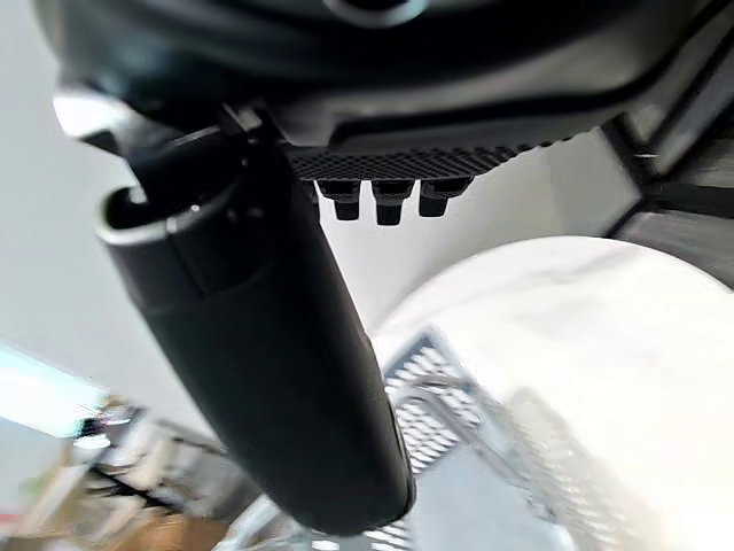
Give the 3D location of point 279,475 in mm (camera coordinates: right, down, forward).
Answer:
(-15, 34, 61)

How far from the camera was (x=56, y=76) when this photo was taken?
547 mm

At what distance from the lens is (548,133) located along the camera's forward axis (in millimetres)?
61

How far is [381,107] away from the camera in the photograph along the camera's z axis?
5.1cm

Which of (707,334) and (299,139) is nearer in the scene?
(299,139)

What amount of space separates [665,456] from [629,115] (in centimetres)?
76.1

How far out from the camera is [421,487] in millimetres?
518

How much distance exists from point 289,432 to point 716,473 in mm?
444

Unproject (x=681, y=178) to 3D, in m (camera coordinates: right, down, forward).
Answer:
(0.800, -0.267, 0.869)

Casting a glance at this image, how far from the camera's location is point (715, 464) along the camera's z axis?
0.312 m

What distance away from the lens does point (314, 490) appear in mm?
65

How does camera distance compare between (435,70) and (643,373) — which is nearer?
(435,70)

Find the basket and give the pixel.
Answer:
(446, 425)

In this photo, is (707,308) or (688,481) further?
(707,308)

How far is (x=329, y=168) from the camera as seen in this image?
0.255ft

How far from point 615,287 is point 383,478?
1.761 feet

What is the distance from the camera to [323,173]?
0.265ft
